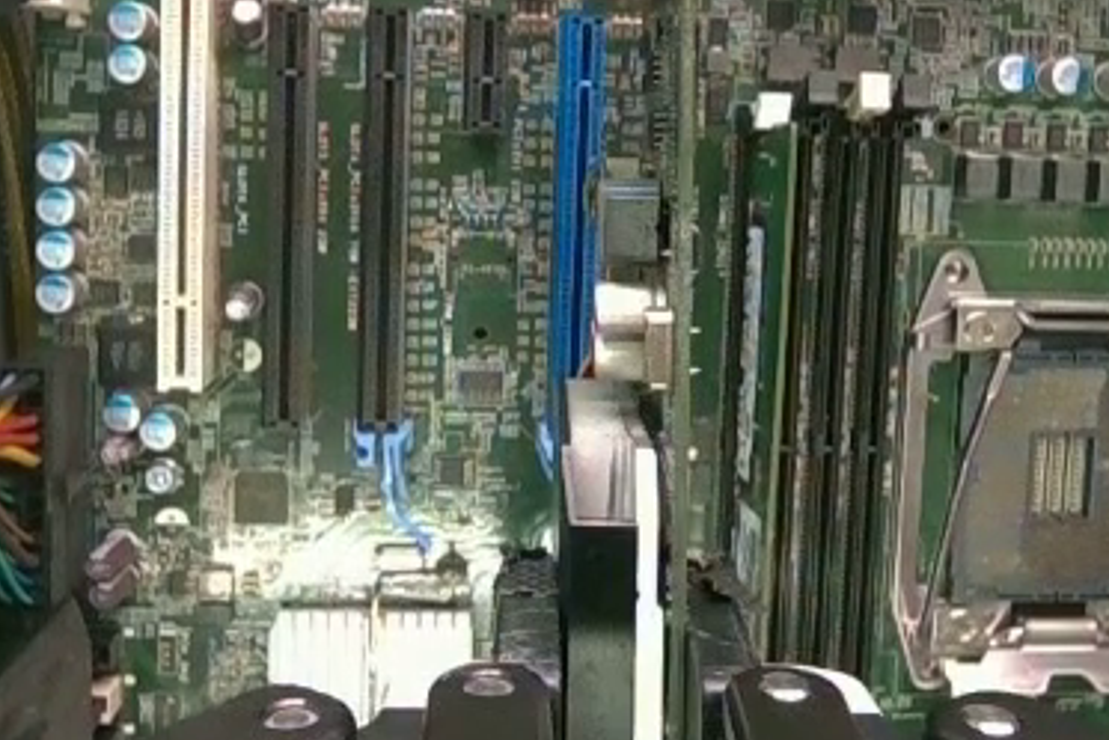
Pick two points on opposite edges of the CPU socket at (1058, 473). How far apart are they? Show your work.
Physical size: about 8.8 cm
Opposite edges: (1050, 685), (1065, 299)
Size in pixels = sqrt((1065 - 1050)^2 + (685 - 299)^2) = 386 px
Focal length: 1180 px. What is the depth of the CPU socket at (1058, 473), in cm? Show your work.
Depth = focal length * physical size / size in pixels = 1180 * 8.8 / 386 = 26.9 cm
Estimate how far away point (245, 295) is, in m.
0.25
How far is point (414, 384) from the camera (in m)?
0.26
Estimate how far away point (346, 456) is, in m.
0.26
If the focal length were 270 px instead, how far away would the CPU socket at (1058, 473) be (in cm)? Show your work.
Depth = focal length * physical size / size in pixels = 270 * 8.8 / 386 = 6.2 cm
